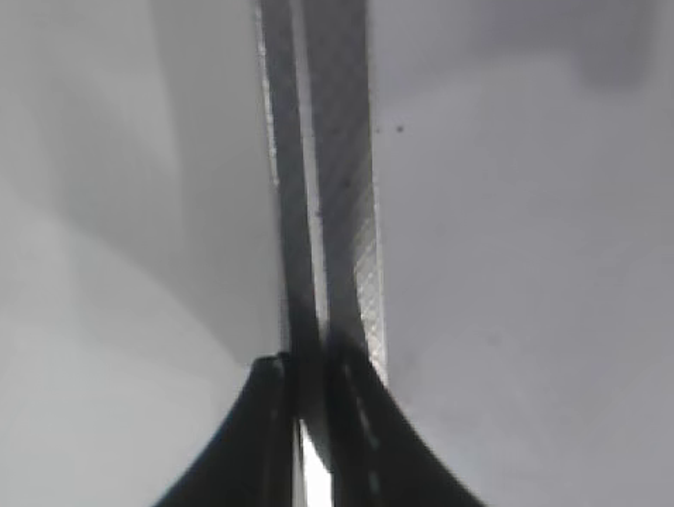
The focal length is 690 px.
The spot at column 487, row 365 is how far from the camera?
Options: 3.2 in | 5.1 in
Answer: 5.1 in
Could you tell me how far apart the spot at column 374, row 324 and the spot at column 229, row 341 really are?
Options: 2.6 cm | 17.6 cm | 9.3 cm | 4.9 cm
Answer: 2.6 cm
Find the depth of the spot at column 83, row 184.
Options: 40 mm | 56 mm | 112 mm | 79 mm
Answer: 112 mm
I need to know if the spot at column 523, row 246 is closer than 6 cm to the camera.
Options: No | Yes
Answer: No
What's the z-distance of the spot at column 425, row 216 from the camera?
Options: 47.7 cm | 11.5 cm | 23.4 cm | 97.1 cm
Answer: 11.5 cm
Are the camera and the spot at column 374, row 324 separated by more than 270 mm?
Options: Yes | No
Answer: No
